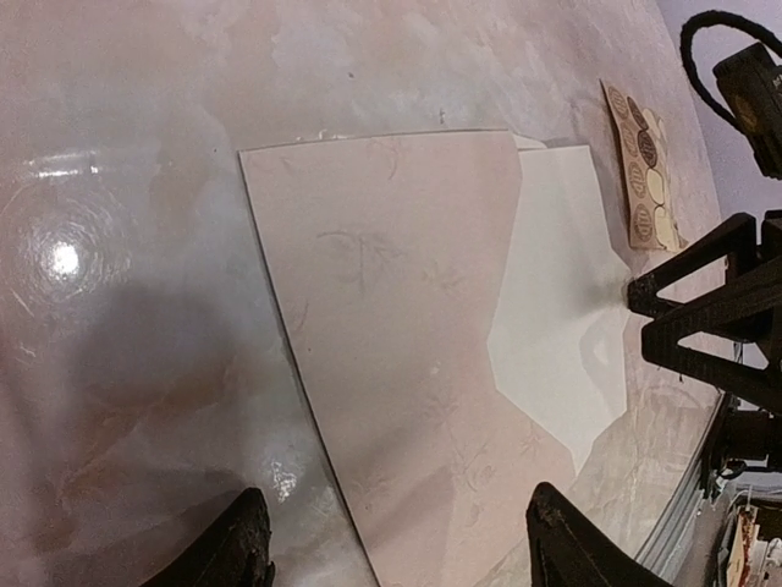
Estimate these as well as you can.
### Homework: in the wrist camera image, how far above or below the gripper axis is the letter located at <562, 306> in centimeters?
Up 0.3cm.

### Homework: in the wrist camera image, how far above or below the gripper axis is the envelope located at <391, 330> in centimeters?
Up 2.3cm.

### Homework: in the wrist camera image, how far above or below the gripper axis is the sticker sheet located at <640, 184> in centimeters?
Up 4.4cm.

